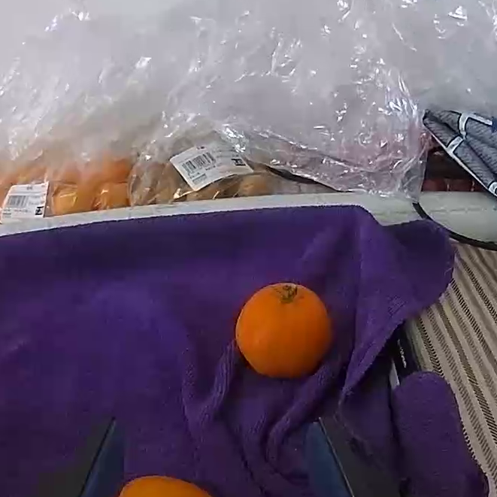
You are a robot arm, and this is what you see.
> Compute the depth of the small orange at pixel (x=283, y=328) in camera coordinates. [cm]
19.2
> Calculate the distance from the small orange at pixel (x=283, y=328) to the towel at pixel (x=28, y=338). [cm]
15.1
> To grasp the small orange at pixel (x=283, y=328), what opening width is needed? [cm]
4.2
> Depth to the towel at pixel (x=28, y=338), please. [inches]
10.0
